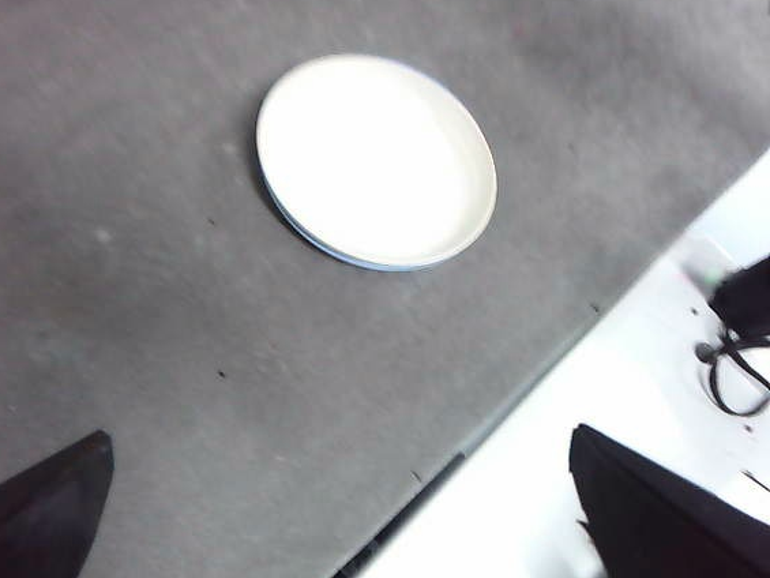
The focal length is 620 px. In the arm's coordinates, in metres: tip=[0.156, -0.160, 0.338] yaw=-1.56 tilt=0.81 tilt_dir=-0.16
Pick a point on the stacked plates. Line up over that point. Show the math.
Stacked plates: pixel (375, 160)
Where the gripper would land: (262, 545)
Gap right in the image ≈ 0.078 m
Gap up in the image ≈ 0.304 m
Image right, in the arm's axes = (cos(yaw), sin(yaw)) = (cos(-1.56), sin(-1.56)) = (0.011, -1.000)
Image up, in the arm's axes = (-sin(yaw), cos(yaw)) = (1.000, 0.011)
Move = gap right * image right + gap up * image up = 0.078 * (0.011, -1.000) + 0.304 * (1.000, 0.011) = (0.305, -0.075) m
Target = tip + move = (0.156, -0.160) + (0.305, -0.075) = (0.461, -0.235) m
Distance to move = sqrt(0.305^2 + (-0.075)^2) = 0.314 m
Lined up to begin with (within 0.02 m)? 0.314 >= 0.02, so no
